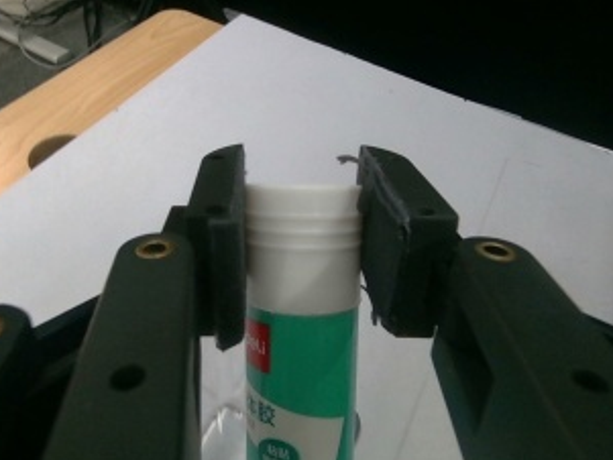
closest to cam between the spot at (341, 222) and the spot at (33, 70)?
[A] the spot at (341, 222) [B] the spot at (33, 70)
[A] the spot at (341, 222)
Tell me the distance from the viewpoint to the spot at (84, 251).
[A] 27.1 cm [B] 43.2 cm
[A] 27.1 cm
So is the spot at (168, 25) further from the camera than 93 cm, would you say?
[A] Yes [B] No
[B] No
Which is closest to the camera between the spot at (227, 273) and the spot at (180, 23)?
[A] the spot at (227, 273) [B] the spot at (180, 23)
[A] the spot at (227, 273)
